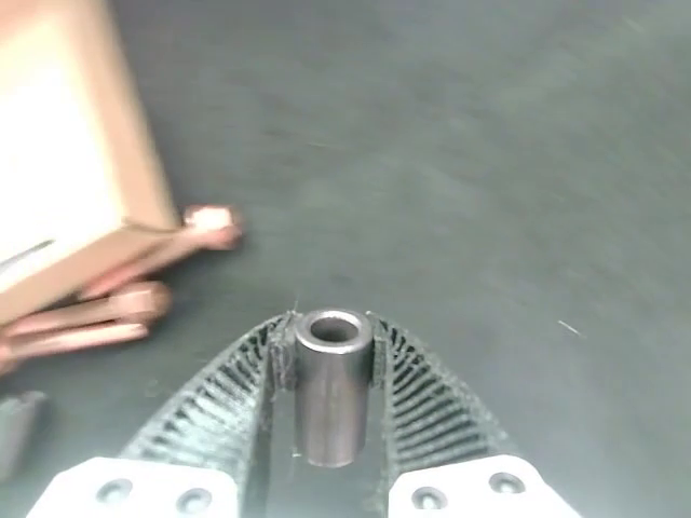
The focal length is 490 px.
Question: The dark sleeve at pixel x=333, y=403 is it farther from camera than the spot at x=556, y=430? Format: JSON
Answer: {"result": false}

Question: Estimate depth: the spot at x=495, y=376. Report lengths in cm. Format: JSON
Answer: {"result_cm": 18.7}

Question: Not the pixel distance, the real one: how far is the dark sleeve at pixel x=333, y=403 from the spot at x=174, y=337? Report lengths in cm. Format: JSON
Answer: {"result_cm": 12.4}

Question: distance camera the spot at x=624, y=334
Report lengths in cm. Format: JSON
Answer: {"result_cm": 17.8}

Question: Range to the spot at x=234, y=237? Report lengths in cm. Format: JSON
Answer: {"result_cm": 21.8}

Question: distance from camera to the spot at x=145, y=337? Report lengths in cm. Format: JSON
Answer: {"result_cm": 22.5}

